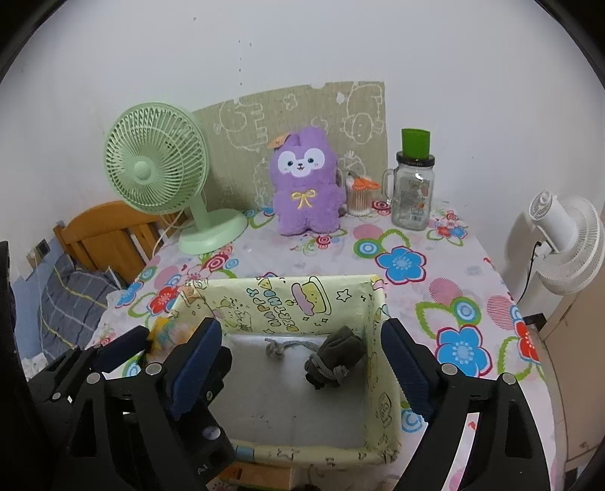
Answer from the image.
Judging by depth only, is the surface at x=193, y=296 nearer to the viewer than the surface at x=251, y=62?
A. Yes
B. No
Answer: A
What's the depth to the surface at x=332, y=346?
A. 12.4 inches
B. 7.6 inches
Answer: B
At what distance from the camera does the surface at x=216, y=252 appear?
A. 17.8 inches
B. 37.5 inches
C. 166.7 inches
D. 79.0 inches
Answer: A
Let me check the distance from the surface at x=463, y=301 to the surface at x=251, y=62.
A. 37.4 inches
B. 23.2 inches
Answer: B
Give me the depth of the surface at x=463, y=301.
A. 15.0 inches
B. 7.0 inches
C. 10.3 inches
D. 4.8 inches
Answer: C
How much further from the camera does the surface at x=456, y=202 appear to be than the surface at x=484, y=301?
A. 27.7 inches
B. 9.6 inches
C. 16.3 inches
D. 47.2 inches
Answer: B
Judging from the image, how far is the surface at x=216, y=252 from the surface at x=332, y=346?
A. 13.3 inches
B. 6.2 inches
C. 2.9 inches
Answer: A
